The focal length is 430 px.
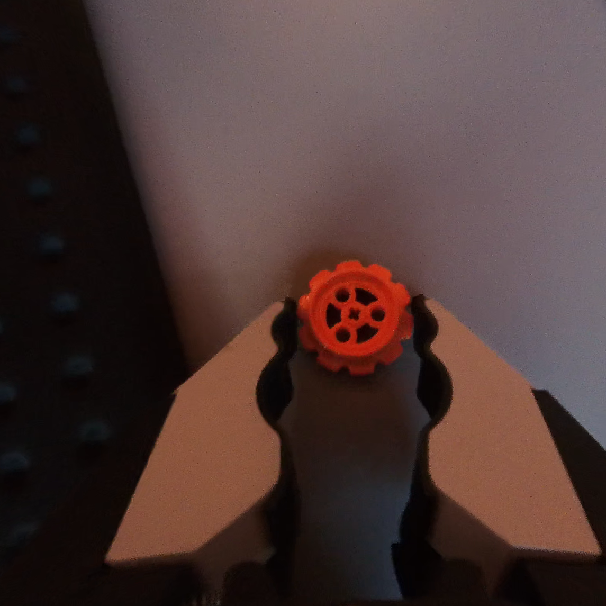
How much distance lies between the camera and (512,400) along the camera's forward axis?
8.4cm

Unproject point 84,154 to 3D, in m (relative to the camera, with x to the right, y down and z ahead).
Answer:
(-0.074, -0.051, 0.167)

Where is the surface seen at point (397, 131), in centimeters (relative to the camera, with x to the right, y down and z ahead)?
(3.9, -6.8, 17.3)

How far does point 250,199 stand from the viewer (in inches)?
6.81

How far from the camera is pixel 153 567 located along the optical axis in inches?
2.45

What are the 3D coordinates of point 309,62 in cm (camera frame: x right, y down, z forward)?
(0.5, -9.9, 18.8)

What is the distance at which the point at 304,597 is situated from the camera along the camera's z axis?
0.129 metres

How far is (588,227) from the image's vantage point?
0.494ft

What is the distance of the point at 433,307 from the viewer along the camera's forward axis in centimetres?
12.1

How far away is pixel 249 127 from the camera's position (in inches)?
7.18

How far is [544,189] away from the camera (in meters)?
0.158

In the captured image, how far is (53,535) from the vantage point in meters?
0.068

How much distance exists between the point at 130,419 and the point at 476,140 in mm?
160

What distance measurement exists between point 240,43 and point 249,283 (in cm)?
10.6
